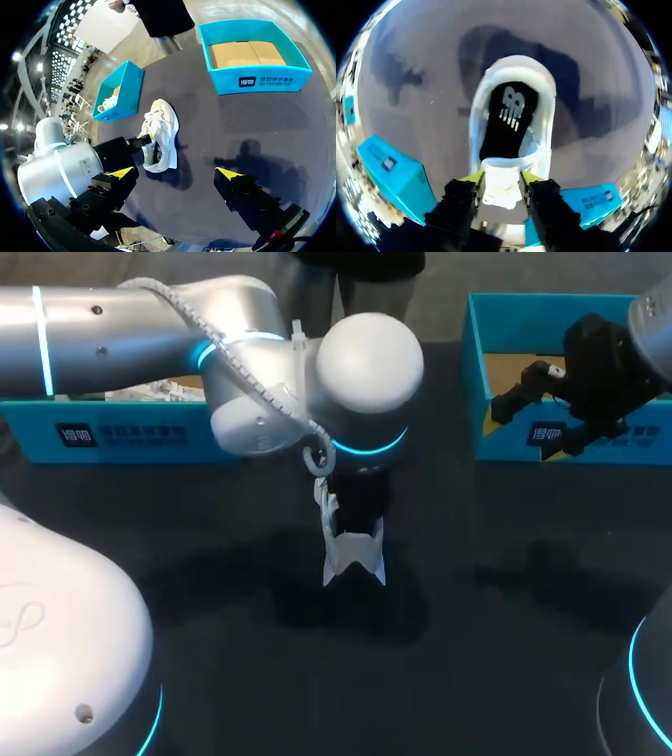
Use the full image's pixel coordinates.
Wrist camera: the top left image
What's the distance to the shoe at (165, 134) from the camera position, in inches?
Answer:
Around 14.7 inches.
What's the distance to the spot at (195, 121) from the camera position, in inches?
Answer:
Around 15.7 inches.
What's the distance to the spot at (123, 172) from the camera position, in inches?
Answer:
Around 3.6 inches.
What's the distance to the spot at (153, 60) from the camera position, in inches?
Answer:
Around 75.4 inches.
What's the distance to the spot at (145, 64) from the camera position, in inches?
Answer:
Around 79.3 inches.
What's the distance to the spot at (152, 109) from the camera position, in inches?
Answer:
Around 16.3 inches.
